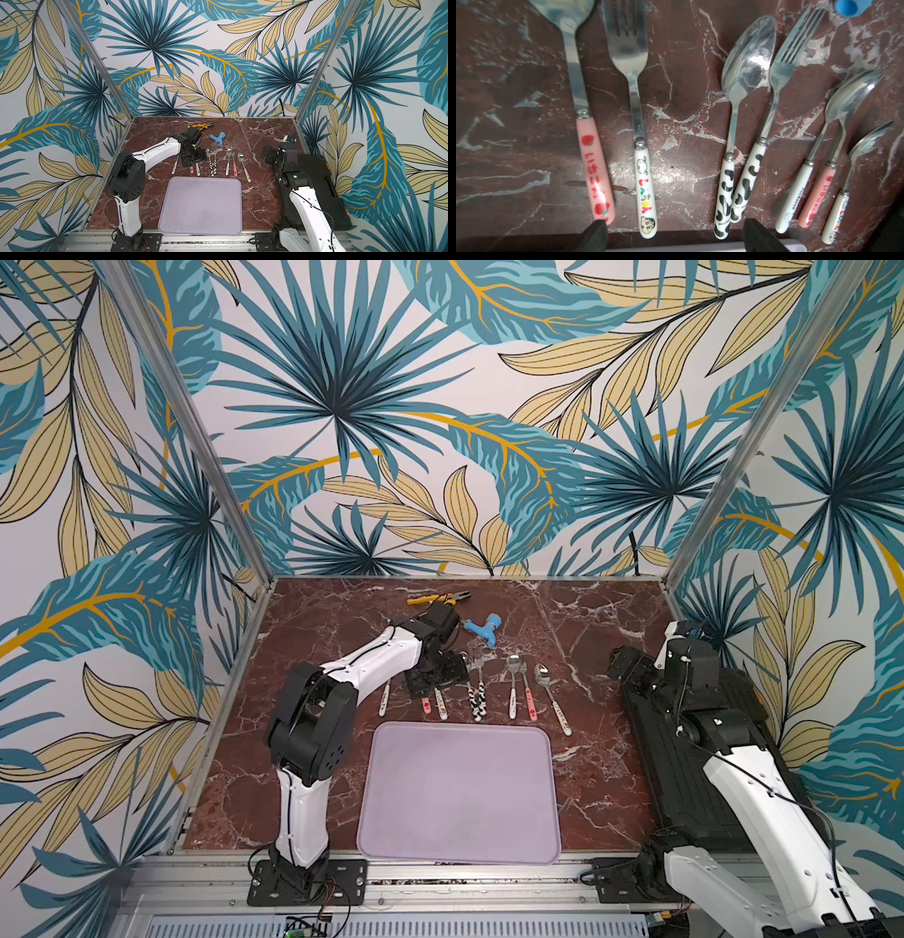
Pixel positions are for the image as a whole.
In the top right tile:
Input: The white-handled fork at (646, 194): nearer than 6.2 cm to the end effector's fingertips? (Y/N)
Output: Y
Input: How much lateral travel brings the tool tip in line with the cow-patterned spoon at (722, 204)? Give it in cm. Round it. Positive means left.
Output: -4
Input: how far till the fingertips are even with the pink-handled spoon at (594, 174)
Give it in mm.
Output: 25
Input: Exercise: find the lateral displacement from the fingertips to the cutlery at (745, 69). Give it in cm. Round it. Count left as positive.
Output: -5
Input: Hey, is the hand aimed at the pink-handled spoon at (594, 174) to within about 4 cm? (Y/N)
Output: N
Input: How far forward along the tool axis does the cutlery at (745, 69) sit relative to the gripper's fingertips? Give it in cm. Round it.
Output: 6
